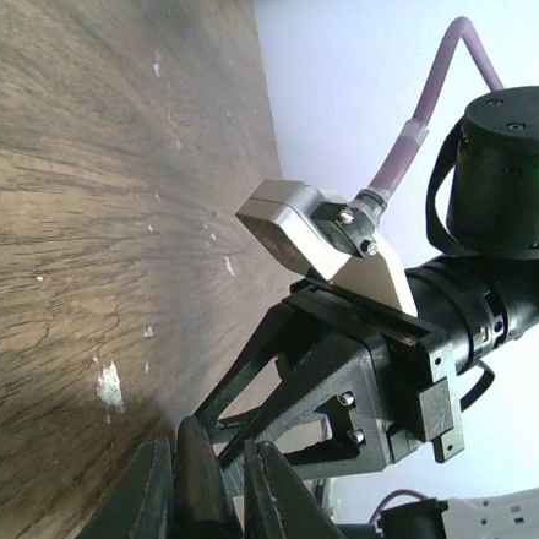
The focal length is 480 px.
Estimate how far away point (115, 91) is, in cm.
21.8
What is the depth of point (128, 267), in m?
0.204
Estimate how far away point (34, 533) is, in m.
0.128
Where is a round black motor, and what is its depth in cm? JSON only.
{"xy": [522, 181], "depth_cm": 19.2}
